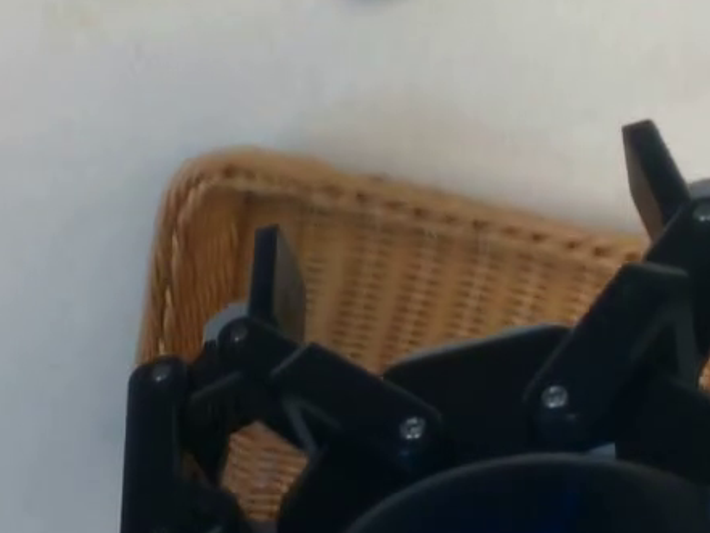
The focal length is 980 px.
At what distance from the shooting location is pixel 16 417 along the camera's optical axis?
509 millimetres

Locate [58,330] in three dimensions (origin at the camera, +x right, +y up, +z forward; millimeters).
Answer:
(-148, -32, 485)

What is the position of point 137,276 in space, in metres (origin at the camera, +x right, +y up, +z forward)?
(-0.105, -0.005, 0.470)

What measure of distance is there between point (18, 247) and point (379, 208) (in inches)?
7.48

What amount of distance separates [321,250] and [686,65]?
173 mm

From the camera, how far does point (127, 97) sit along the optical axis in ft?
1.412

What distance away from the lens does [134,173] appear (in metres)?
0.446

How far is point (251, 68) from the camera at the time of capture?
423 mm

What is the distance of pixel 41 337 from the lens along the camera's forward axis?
19.17 inches

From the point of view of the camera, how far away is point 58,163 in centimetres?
44.5

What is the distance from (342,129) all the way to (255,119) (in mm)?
38

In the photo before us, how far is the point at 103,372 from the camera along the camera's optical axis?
495 millimetres

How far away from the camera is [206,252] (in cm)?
42.0

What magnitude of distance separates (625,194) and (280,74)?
161 millimetres

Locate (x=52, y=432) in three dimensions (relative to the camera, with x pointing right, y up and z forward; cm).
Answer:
(-16.0, -8.8, 51.3)

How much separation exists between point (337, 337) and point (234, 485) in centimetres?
8.9

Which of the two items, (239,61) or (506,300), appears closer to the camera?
(239,61)

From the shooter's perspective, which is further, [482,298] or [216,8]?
[482,298]

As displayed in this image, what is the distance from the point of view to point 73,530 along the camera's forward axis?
1.782 ft

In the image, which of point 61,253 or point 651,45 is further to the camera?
point 61,253

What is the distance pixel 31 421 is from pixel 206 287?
14.9 centimetres
